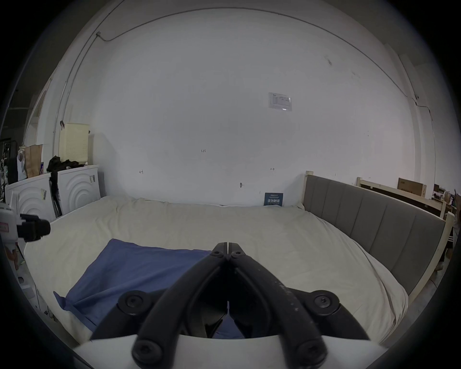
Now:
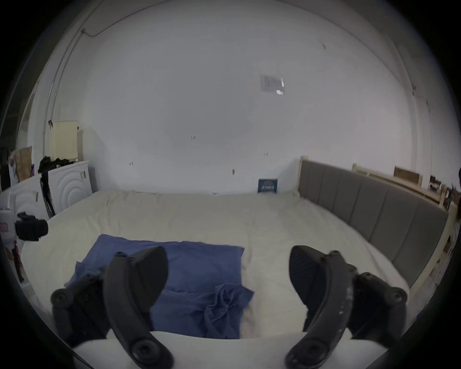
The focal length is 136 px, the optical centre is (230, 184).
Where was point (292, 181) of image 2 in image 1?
[297, 194]
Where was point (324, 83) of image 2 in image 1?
[329, 99]
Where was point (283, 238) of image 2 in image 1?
[287, 249]
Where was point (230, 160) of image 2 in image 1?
[238, 173]
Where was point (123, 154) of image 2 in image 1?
[134, 162]
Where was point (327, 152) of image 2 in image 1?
[331, 167]
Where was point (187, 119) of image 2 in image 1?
[198, 133]
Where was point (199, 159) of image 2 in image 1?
[208, 171]
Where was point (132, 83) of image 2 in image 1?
[145, 93]
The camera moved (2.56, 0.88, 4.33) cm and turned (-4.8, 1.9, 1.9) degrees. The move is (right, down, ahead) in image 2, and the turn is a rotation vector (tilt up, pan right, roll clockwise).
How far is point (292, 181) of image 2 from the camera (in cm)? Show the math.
Match in image 1: (297, 194)
Lens distortion: too large to triangulate
Depth ≈ 119.1 cm
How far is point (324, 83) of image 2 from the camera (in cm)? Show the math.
Match in image 1: (329, 99)
Lens distortion: too large to triangulate
Depth ≈ 92.8 cm
